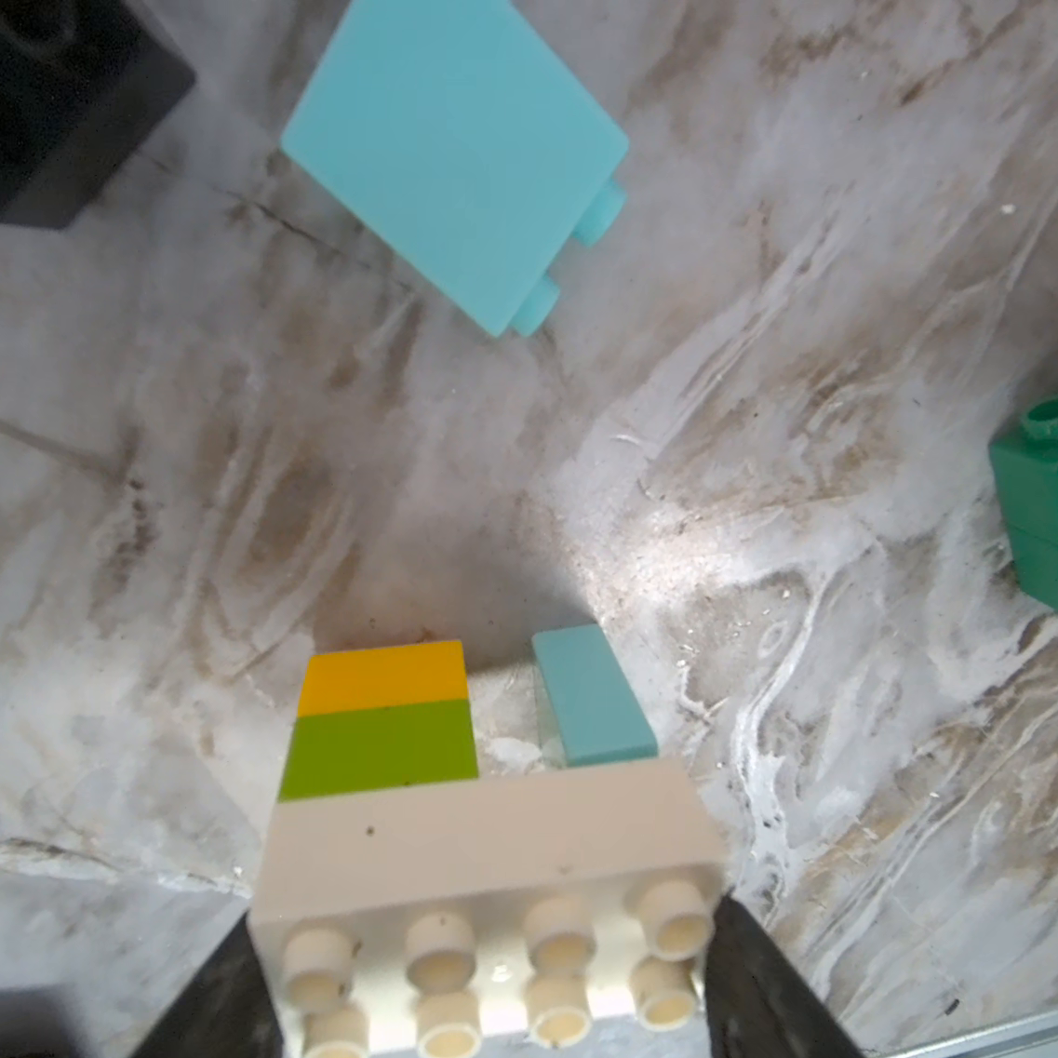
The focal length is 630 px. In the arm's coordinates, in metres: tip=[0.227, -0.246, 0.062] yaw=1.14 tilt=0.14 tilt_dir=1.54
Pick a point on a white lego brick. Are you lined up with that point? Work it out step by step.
White lego brick: at (485, 850)
Spot straight below the gripper: (496, 935)
Error right in the picture ≈ -0.001 m
Error up in the picture ≈ 0.017 m
Picture right, in the arm's axes = (cos(yaw), sin(yaw)) = (cos(1.14), sin(1.14)) = (0.418, 0.909)
Picture up, in the arm's axes = (-sin(yaw), cos(yaw)) = (-0.909, 0.418)
Move = error right × picture right + error up × picture up = -0.001 × (0.418, 0.909) + 0.017 × (-0.909, 0.418) = (-0.016, 0.006) m
Target = tip + move = (0.227, -0.246) + (-0.016, 0.006) = (0.211, -0.240) m
Length of the move = √((-0.016)² + 0.006²) = 0.017 m
Lined up (within 0.02 m)? 0.017 < 0.02, so yes
